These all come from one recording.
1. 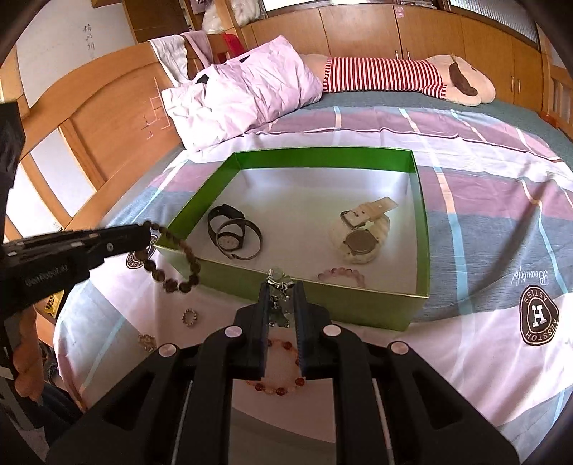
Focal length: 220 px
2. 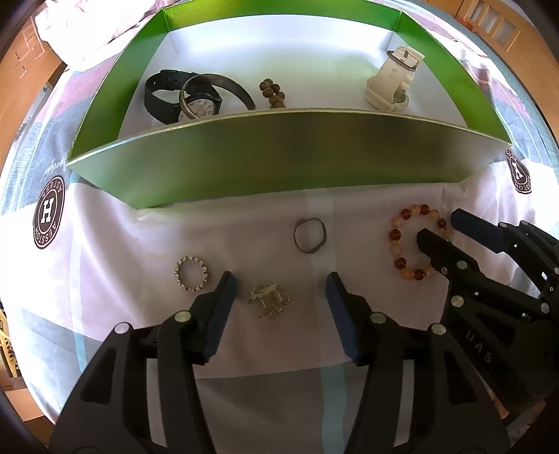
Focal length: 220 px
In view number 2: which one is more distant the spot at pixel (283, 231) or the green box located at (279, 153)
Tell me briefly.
The spot at pixel (283, 231).
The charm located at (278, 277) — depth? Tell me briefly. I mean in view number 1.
About 0.125 m from the camera.
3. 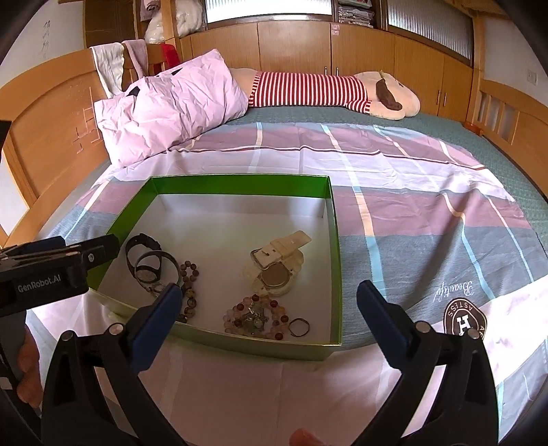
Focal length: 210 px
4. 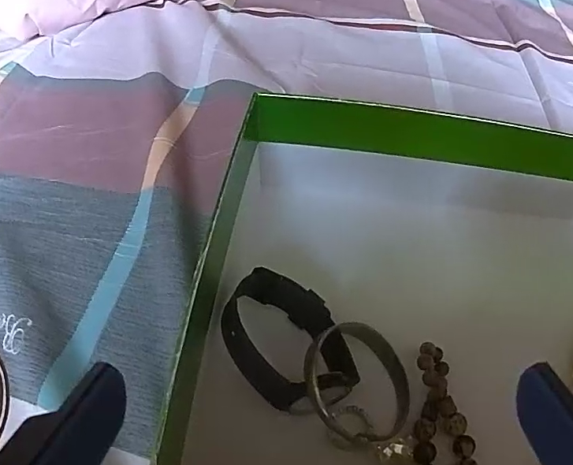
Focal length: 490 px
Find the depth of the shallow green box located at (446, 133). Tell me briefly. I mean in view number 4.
Maybe 0.261 m.
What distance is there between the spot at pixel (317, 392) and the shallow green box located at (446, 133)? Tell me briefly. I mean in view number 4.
Roughly 0.160 m.
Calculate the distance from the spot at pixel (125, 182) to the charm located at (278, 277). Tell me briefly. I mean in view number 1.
About 0.647 m apart.
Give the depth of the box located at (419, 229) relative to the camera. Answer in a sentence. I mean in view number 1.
It's about 0.181 m away.
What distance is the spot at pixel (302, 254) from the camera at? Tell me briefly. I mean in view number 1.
Estimated at 0.264 m.
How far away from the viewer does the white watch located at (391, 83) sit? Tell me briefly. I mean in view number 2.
Close to 0.120 m.
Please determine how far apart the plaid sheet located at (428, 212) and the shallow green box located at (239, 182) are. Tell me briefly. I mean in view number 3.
Roughly 0.331 m.
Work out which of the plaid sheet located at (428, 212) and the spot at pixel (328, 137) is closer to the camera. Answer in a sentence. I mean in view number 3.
It looks like the plaid sheet located at (428, 212) is nearer.
